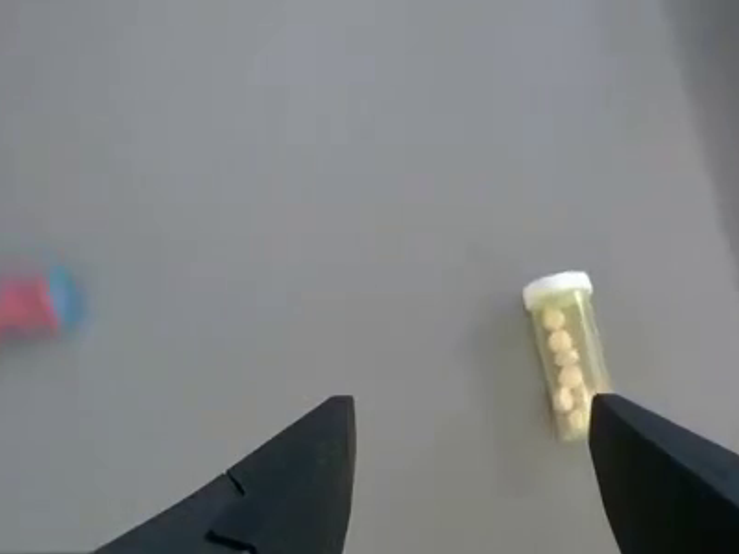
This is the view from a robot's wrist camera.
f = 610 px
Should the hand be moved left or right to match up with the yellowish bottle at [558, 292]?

right

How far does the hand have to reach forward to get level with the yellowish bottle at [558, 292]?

approximately 0.133 m

